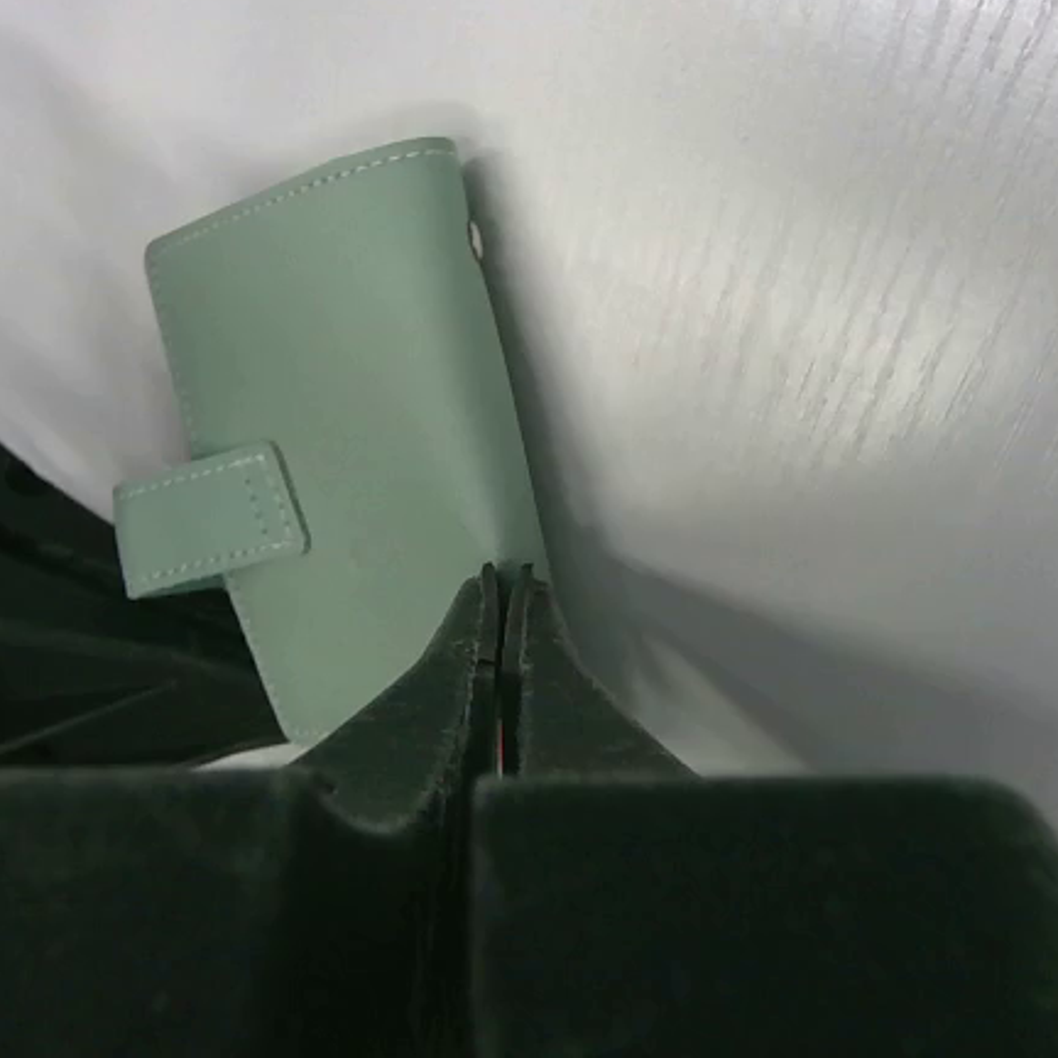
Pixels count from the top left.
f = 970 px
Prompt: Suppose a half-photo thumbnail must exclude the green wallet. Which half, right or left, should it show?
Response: right

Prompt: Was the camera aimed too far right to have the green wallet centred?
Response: yes

